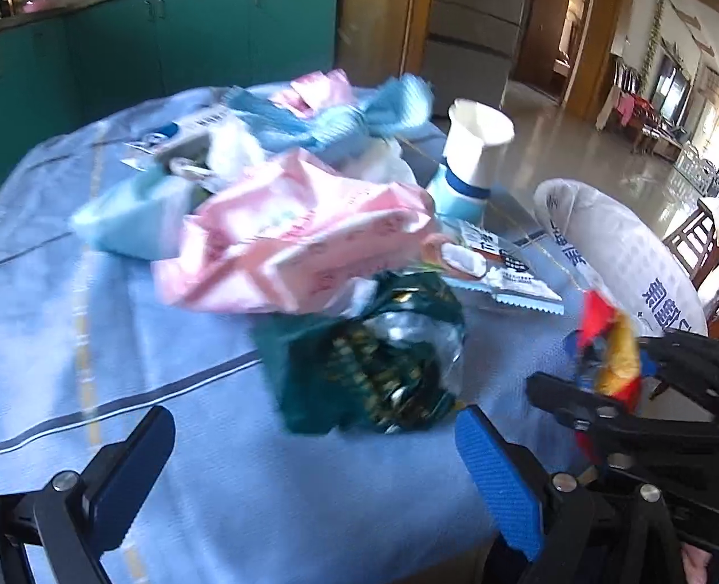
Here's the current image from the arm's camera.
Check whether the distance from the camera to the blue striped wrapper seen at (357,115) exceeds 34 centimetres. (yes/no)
No

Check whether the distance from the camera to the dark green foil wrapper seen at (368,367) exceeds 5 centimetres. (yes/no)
Yes

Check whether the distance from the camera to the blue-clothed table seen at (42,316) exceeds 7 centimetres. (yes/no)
Yes

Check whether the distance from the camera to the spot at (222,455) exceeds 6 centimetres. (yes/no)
Yes

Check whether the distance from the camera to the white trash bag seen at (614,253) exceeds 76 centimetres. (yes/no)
No

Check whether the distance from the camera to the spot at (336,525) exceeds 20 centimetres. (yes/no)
No

